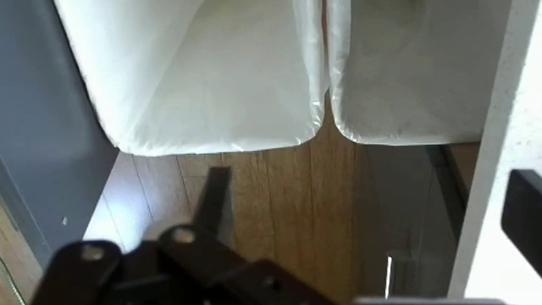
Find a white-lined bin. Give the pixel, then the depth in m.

223,90, 0.702 m

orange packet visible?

No.

